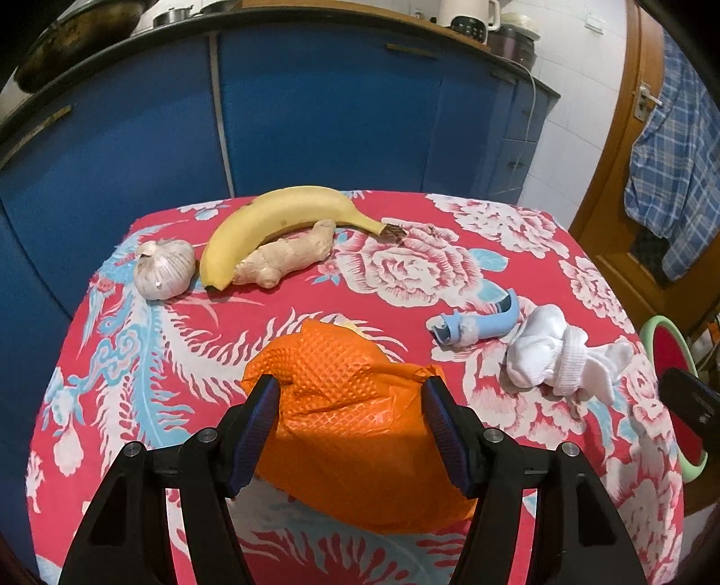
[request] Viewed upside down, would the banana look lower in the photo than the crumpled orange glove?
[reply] yes
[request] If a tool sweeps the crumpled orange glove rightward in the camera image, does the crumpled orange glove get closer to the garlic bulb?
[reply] no
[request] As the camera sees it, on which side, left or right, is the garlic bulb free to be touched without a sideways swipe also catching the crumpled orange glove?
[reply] left
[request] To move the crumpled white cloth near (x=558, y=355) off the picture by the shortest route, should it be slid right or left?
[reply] right
